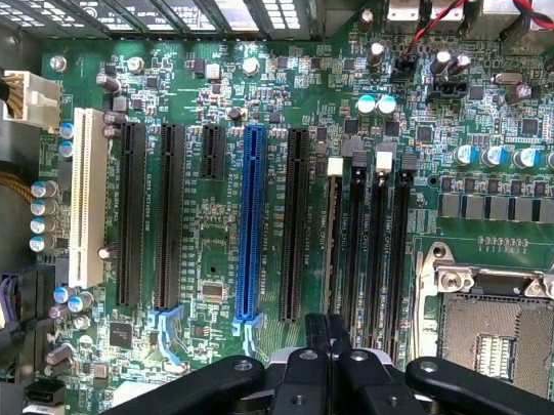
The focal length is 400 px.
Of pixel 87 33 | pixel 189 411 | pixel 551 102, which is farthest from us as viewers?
pixel 87 33

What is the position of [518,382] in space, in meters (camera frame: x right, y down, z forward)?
(0.110, 0.080, 0.177)

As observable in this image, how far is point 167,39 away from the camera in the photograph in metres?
0.201

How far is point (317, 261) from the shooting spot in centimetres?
19.1

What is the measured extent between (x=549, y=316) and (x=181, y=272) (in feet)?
0.566

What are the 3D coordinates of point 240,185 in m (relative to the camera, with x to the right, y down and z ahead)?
(-0.018, -0.010, 0.197)

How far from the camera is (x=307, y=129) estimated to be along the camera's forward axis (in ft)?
0.615

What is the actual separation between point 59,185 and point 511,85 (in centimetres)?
22.2

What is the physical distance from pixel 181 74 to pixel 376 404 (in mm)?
172

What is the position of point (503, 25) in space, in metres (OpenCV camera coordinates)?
(0.092, -0.074, 0.160)

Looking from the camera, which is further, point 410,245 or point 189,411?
point 410,245

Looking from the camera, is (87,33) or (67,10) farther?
(87,33)

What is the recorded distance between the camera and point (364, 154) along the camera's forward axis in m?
0.169

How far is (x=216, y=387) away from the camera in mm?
93

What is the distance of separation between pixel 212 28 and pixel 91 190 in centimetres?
9.5

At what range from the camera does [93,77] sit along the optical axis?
8.10 inches

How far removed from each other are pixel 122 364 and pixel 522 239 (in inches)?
8.05

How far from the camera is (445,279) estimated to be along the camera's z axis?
176 mm

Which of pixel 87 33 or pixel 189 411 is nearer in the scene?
pixel 189 411

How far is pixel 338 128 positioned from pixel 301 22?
0.049 metres

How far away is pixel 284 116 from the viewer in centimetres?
19.2

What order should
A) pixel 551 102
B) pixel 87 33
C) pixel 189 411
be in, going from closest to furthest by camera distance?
1. pixel 189 411
2. pixel 551 102
3. pixel 87 33

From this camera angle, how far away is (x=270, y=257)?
0.195 meters
